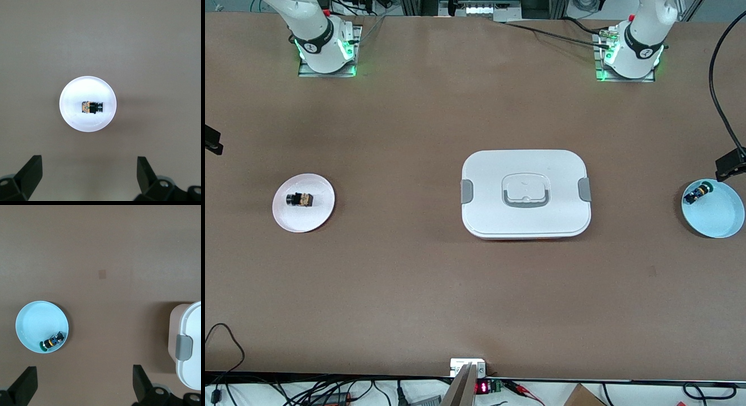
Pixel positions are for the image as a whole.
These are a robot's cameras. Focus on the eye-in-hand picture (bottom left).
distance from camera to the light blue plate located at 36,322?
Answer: roughly 0.571 m
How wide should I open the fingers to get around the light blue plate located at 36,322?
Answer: roughly 0.184 m
